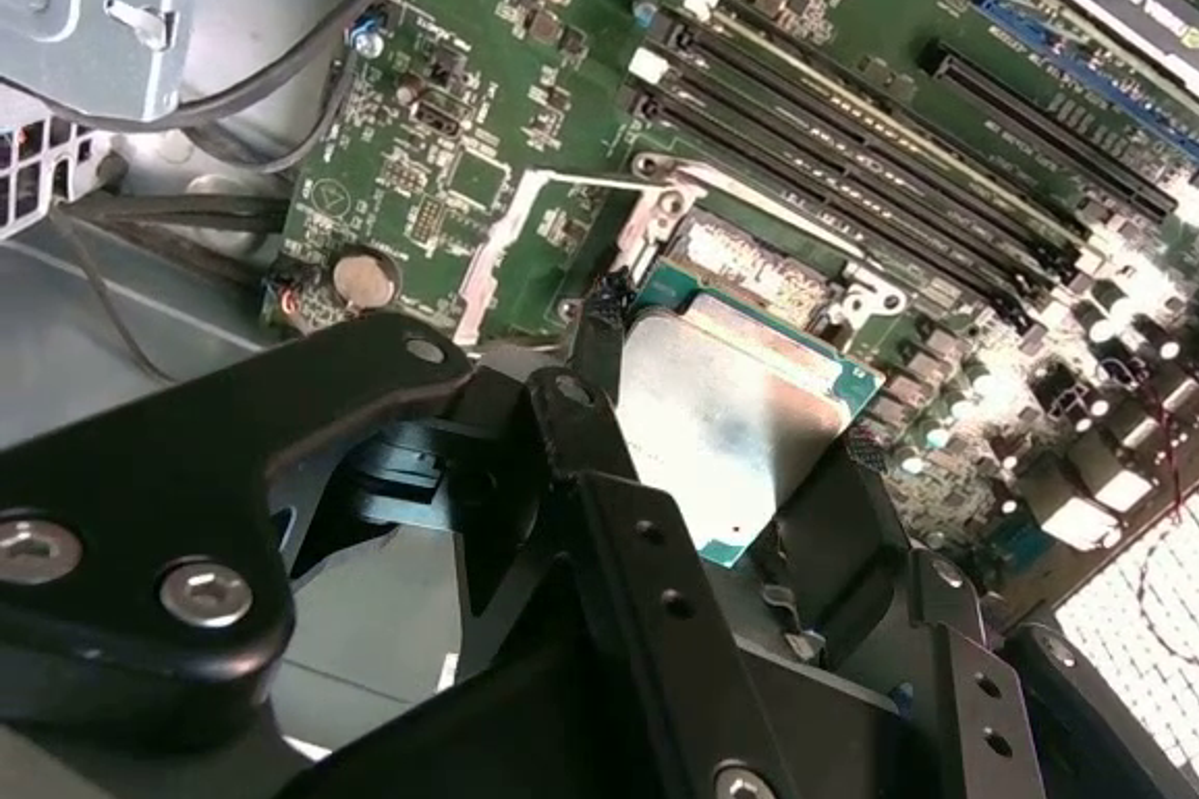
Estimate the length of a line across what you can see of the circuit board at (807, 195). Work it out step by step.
True size ~ 27.4 cm
Opposite edges: (375, 50), (1180, 321)
Size in the image = sqrt((1180 - 375)**2 + (321 - 50)**2) = 849 px
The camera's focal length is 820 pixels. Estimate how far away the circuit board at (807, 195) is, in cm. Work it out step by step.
Depth = focal length * true size / size in the image = 820 * 27.4 / 849 = 26.5 cm
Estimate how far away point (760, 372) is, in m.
0.151
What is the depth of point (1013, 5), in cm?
20.2
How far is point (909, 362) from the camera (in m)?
0.285
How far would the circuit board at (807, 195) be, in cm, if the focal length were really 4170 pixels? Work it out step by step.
Depth = focal length * true size / size in the image = 4170 * 27.4 / 849 = 134.6 cm
